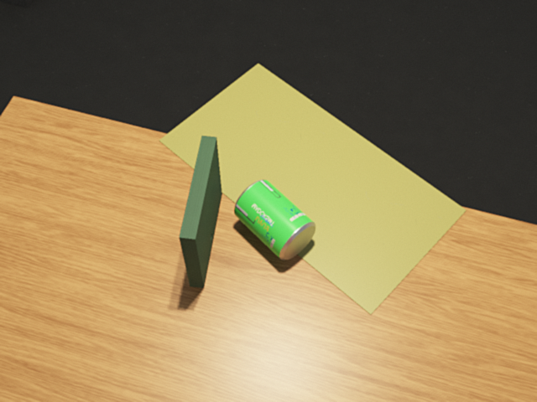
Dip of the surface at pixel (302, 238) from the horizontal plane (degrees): 90
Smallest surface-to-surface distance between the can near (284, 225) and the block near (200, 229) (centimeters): 2.8
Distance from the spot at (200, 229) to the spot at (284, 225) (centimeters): 13.5
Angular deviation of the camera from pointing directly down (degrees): 32
